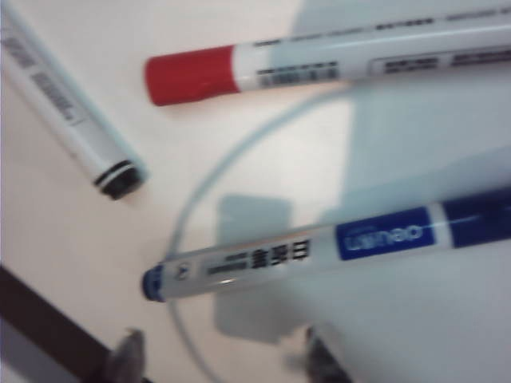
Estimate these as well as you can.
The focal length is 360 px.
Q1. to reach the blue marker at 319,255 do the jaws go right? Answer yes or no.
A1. yes

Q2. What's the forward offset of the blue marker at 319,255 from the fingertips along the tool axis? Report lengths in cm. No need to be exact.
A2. 3 cm

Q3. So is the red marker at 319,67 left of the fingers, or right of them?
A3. right

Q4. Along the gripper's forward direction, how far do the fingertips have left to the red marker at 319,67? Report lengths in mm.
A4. 47 mm

